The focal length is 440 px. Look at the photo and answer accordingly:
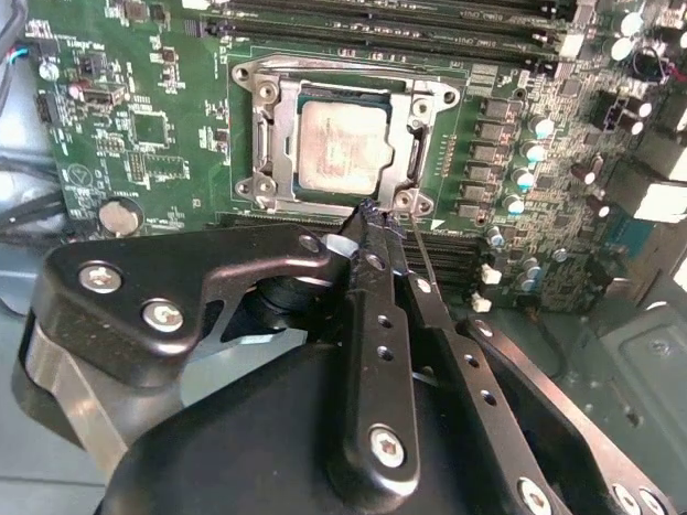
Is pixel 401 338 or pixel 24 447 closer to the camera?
pixel 401 338

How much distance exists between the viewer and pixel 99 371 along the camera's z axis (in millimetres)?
67

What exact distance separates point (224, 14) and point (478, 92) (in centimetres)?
11.4

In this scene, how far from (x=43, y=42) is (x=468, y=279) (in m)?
0.24

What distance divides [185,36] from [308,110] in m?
0.06

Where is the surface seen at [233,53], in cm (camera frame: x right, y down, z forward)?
(-4.8, -8.9, 19.0)

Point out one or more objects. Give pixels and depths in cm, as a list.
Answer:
- cpu cover (282, 136): 20.2 cm
- thin dark lever rod (423, 249): 23.4 cm

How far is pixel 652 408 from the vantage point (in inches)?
7.11

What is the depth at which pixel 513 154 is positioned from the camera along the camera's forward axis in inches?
8.41

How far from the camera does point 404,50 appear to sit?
0.19m

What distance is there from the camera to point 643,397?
7.30 inches

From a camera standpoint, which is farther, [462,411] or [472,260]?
[472,260]

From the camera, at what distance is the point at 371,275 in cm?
11.6

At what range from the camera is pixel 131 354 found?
6.5 centimetres

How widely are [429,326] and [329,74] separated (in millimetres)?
135

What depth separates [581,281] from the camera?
25.5 centimetres

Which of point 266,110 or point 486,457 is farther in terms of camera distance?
point 266,110

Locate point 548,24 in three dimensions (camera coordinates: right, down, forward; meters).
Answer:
(0.083, -0.094, 0.176)
